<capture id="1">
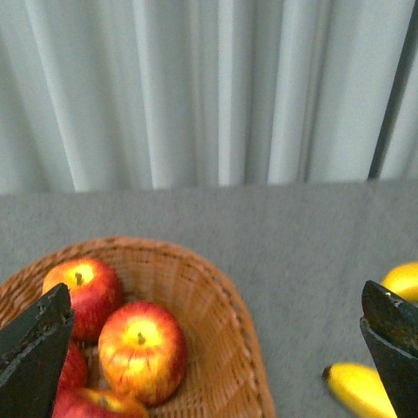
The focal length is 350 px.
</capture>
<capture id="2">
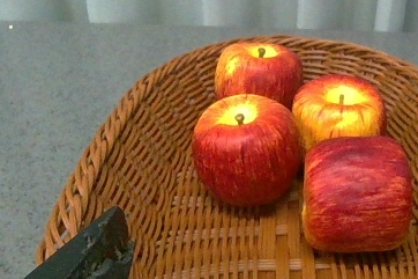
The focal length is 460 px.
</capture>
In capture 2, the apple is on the right.
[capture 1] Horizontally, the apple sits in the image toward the left.
